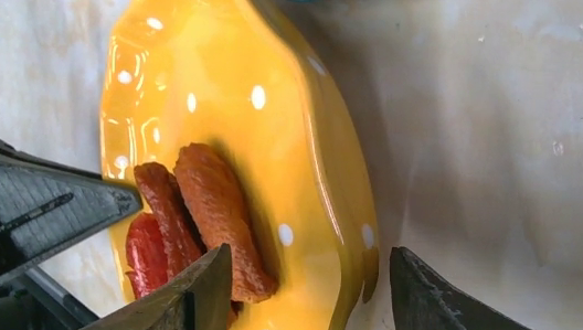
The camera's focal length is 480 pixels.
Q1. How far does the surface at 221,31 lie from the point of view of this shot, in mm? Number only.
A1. 181

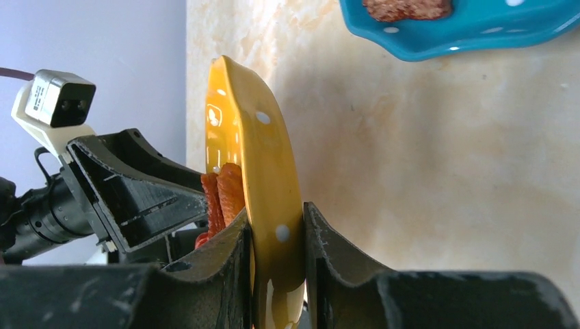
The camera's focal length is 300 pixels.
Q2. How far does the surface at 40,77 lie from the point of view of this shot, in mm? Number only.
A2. 236

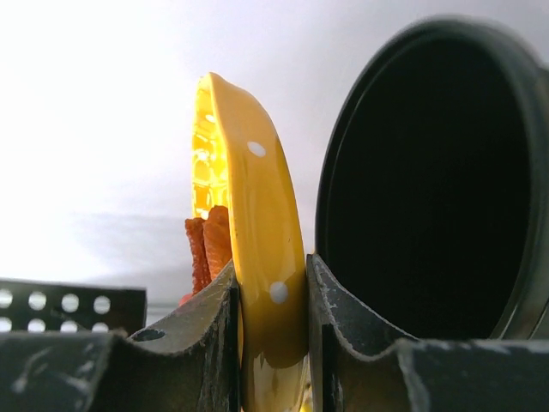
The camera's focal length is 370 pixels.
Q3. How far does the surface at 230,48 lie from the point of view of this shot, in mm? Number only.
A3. 400

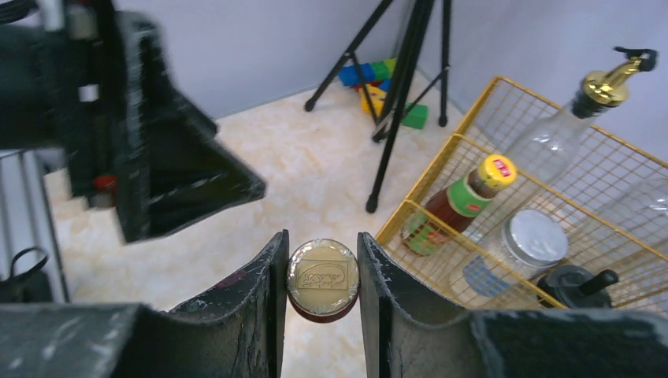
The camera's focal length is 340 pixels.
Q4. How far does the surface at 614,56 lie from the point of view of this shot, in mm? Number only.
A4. 459

